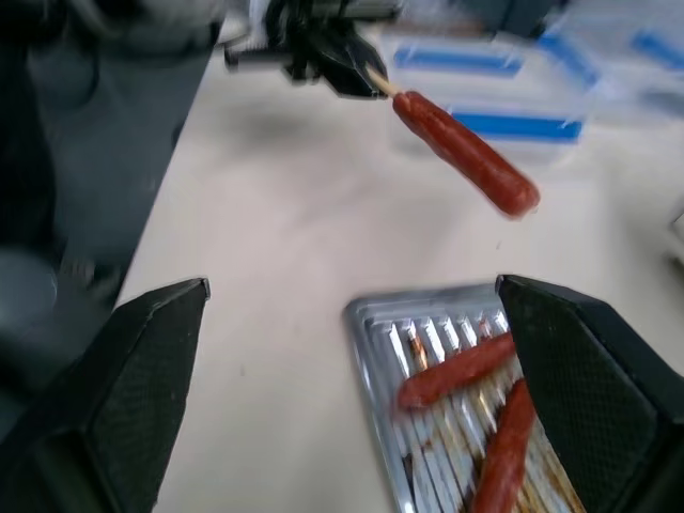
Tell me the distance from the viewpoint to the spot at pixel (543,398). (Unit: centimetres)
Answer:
8.0 cm
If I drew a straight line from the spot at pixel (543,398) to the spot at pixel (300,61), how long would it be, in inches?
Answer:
10.9 in
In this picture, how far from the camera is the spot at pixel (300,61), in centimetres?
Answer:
29.5 cm
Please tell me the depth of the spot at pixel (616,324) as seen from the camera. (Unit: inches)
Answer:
2.7 in
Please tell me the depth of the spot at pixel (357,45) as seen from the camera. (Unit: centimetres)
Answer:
27.9 cm
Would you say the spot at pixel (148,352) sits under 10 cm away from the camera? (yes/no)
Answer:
yes
